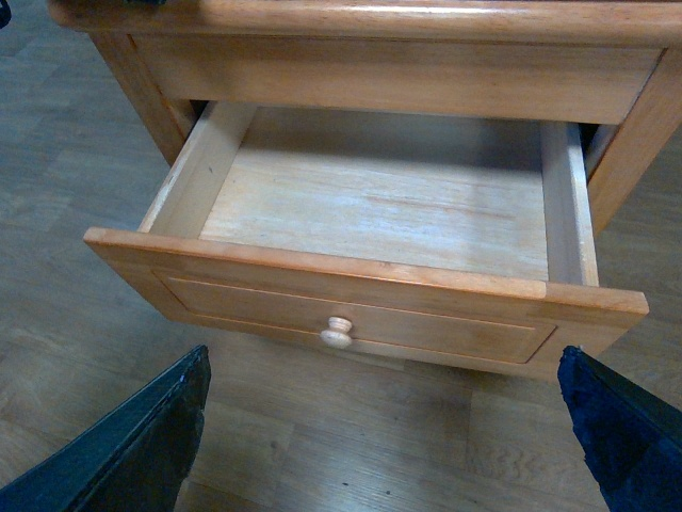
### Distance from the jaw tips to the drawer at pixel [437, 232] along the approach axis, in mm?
around 292 millimeters

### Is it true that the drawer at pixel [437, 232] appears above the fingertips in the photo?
yes

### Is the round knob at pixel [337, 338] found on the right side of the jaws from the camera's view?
no

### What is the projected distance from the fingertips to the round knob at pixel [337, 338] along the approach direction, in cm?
around 16.7 centimeters

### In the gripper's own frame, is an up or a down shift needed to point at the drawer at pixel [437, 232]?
down

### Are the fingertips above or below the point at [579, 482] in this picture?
above

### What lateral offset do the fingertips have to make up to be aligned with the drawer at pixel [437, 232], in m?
right by 0.083 meters

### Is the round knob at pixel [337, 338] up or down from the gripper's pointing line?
down

